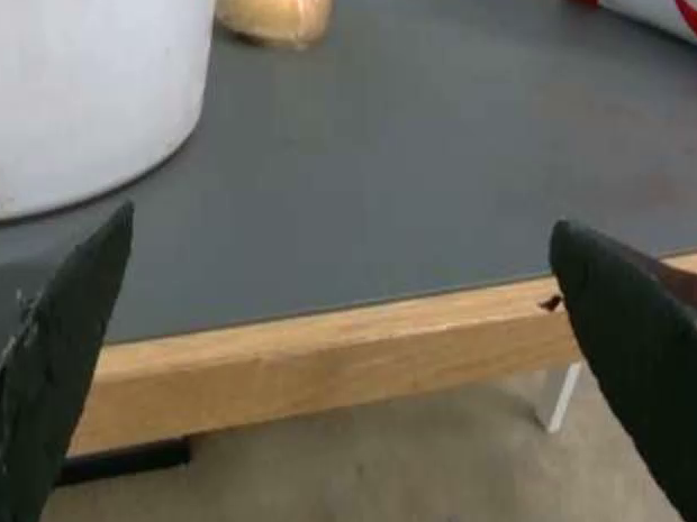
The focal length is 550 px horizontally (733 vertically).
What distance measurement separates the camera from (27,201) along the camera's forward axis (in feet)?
0.645

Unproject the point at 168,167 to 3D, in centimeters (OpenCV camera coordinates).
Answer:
(-8.3, -3.2, 24.4)

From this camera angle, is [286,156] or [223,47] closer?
[286,156]

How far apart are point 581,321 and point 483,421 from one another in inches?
48.18

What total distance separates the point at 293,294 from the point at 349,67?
20.1 centimetres

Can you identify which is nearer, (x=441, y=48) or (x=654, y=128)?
(x=654, y=128)

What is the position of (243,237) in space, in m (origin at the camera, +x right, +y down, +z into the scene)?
(-0.042, -0.007, 0.215)

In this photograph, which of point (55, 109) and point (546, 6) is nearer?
point (55, 109)

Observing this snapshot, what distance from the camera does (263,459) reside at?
3.706 feet

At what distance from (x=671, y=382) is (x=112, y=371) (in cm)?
14.3

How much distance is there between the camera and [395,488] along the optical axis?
3.705 ft

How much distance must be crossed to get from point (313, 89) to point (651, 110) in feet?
0.697

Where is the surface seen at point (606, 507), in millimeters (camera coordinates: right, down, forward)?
(520, 376, 1172)

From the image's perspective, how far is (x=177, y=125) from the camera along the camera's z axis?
0.240 m

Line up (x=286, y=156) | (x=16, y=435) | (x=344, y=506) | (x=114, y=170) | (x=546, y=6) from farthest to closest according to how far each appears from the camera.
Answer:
(x=344, y=506) → (x=546, y=6) → (x=286, y=156) → (x=114, y=170) → (x=16, y=435)

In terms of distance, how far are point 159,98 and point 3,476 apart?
6.56 inches

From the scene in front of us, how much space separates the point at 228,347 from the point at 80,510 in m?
1.002

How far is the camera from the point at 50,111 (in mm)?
184

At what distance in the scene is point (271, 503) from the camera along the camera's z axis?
106.3cm

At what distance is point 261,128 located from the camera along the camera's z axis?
0.928ft

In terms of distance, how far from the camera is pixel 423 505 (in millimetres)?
1110

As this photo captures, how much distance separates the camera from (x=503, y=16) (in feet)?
1.644

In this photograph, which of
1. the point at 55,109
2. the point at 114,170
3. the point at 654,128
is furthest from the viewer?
the point at 654,128
